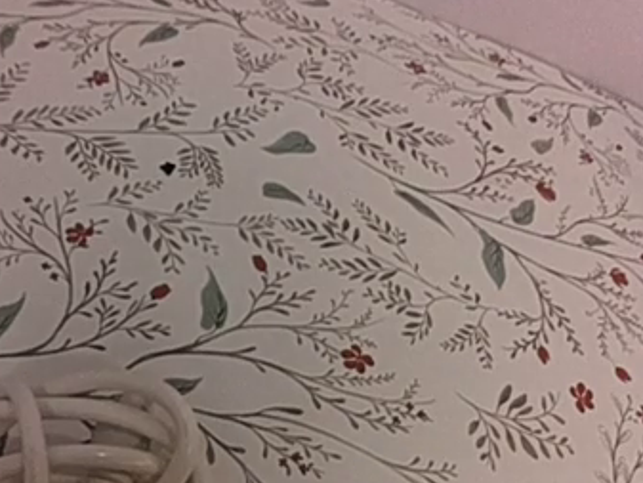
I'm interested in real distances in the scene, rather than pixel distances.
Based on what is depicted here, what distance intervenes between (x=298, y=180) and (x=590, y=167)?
238 millimetres

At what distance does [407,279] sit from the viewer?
328 mm

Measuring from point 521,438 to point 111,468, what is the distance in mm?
196

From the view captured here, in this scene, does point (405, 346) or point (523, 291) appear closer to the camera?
point (405, 346)

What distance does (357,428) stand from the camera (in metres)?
0.268

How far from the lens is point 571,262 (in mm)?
379

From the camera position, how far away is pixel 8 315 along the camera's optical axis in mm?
249

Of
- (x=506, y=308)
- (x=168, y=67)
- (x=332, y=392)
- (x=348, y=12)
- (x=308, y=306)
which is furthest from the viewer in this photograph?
(x=348, y=12)

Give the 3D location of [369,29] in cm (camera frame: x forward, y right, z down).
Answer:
(46.9, 3.6, -15.8)

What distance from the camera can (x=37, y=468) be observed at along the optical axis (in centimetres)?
16.1

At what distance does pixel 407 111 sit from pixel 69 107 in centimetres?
21.0

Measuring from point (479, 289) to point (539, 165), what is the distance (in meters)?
0.137

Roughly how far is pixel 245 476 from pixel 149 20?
0.975ft

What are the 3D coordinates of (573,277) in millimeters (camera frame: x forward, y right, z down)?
(371, 151, 20)

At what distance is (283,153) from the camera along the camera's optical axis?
1.174ft

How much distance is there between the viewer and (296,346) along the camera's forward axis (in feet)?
0.932

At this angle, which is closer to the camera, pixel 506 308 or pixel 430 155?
pixel 506 308

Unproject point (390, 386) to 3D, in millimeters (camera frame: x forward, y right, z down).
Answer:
(286, 31, 65)

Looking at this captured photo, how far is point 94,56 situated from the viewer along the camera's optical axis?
36.3 cm

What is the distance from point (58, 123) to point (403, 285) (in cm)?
20.0

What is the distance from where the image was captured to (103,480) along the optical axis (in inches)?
6.97

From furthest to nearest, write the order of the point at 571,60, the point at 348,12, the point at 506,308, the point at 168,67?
the point at 571,60
the point at 348,12
the point at 168,67
the point at 506,308

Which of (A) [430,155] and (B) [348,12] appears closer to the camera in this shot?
(A) [430,155]
